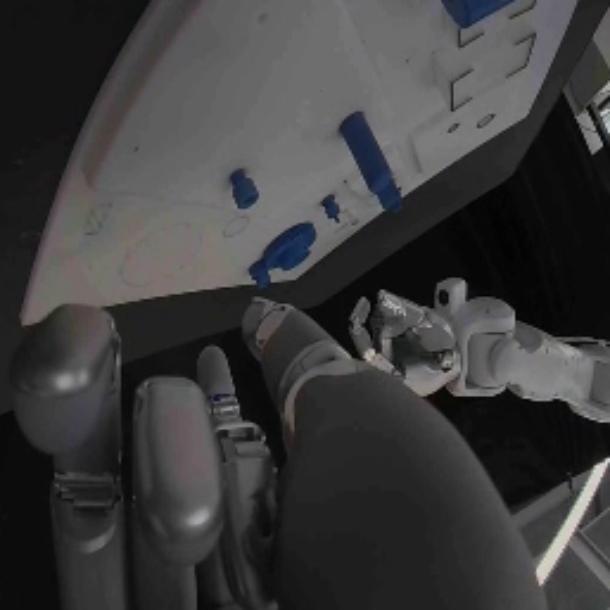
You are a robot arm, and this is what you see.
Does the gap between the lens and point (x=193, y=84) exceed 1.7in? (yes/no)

yes

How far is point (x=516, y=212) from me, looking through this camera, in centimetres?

The depth is 130.0cm.

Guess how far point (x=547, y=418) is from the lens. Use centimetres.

110.6cm, roughly.

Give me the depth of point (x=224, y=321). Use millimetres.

487mm.

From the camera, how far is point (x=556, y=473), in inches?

The camera is 42.8in from point (x=556, y=473).

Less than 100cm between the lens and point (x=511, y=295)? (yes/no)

no

